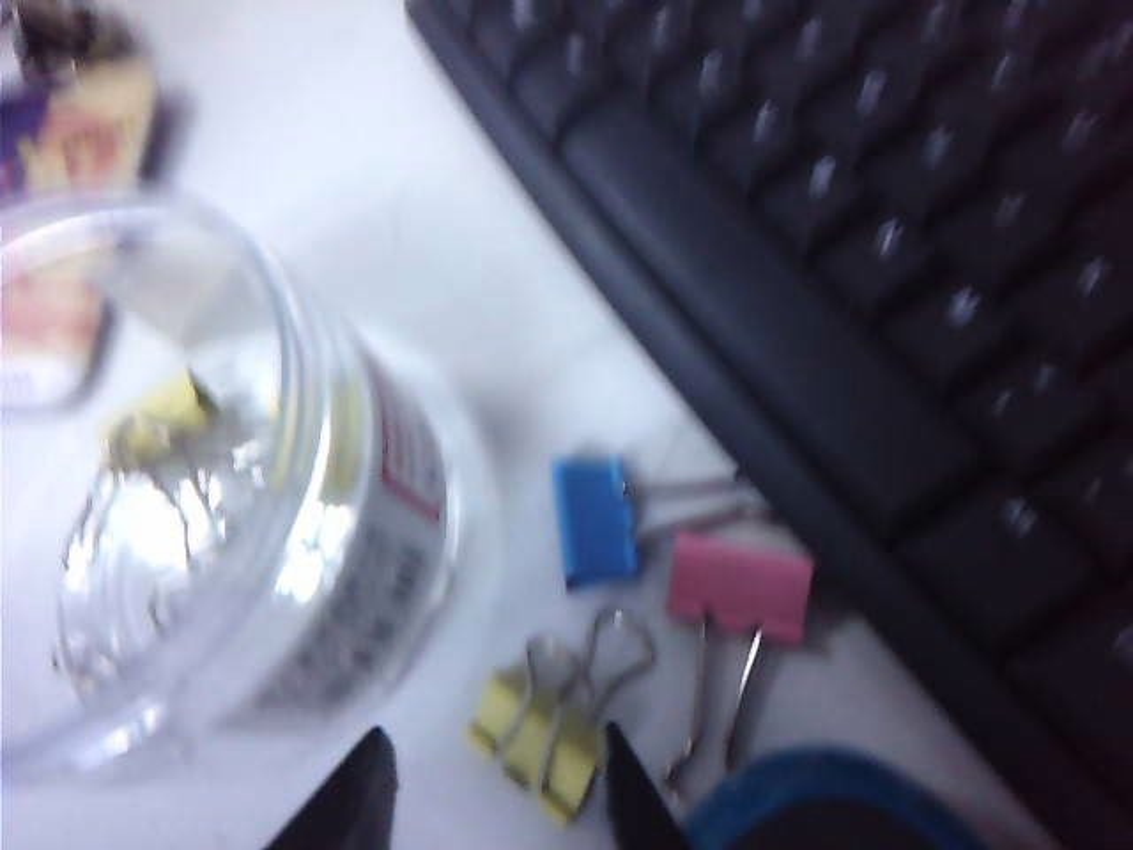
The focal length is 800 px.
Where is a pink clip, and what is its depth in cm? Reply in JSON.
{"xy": [749, 588], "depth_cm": 14.8}
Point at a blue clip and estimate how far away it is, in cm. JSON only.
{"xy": [592, 486], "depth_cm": 16.3}
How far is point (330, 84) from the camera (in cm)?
23.7
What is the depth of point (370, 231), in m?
0.21
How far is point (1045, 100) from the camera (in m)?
0.15
